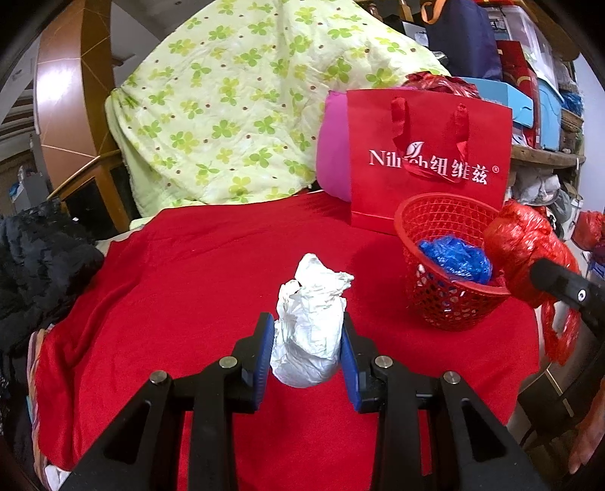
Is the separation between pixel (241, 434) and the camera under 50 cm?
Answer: yes
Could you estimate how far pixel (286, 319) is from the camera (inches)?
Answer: 4.4 in
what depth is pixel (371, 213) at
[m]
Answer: 0.515 m
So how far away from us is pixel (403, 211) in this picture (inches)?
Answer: 12.6 in
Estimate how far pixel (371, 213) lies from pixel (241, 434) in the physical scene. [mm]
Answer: 498 mm
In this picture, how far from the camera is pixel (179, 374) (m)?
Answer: 0.309 m
